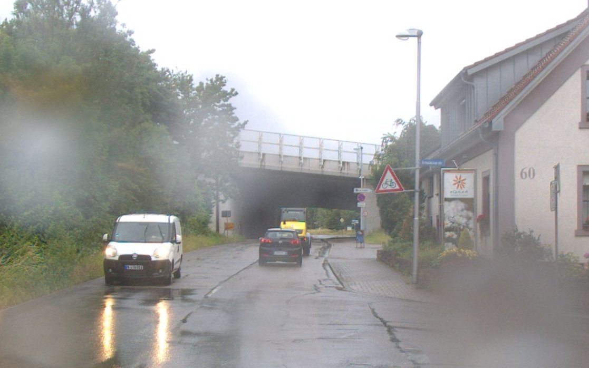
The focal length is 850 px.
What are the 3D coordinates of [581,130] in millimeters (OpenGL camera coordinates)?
(7843, 1388, -23440)

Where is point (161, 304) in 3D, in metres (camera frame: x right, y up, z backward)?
(-3.40, -2.94, -21.62)

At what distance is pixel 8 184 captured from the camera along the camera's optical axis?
18417 millimetres

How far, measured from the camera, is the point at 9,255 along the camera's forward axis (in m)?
15.4

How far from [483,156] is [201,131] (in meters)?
51.3

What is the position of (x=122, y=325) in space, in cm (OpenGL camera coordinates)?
(-431, -337, -2117)

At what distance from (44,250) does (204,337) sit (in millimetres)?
8489

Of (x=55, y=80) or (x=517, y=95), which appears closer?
(x=517, y=95)

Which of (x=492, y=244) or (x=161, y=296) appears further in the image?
(x=492, y=244)

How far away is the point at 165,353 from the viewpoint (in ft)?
32.6

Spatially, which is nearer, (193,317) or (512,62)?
(193,317)

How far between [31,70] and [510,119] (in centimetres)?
1545

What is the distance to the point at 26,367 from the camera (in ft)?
29.0

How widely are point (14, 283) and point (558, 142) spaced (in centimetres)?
1476

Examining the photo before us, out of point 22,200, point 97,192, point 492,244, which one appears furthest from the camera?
point 97,192

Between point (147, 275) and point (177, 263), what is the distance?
190 cm

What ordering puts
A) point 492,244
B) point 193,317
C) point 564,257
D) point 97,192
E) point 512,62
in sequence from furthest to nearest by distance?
1. point 97,192
2. point 512,62
3. point 492,244
4. point 564,257
5. point 193,317

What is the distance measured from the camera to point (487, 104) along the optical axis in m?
27.1

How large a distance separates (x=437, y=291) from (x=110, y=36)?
25.6 metres

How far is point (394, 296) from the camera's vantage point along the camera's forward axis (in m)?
19.7

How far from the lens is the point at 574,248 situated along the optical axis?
2327 centimetres

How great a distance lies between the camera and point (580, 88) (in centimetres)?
2353

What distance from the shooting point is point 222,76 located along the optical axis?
7857 cm
